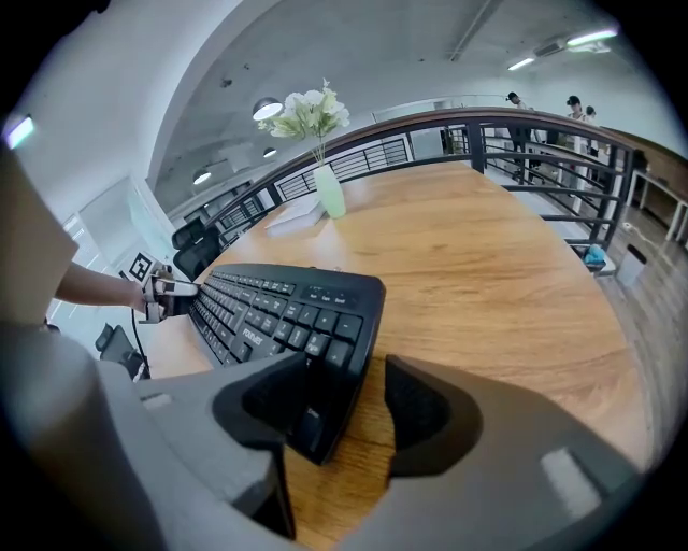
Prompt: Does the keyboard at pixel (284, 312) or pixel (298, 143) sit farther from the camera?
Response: Pixel (298, 143).

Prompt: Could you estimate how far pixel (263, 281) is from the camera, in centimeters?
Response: 14.9 centimeters.

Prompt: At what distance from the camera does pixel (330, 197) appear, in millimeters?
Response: 362 millimeters.

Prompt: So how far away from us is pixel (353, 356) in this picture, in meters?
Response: 0.095 meters.

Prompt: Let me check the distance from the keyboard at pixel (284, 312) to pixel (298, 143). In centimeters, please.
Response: 656.5 centimeters.

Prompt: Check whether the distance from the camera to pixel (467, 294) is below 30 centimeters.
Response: Yes.

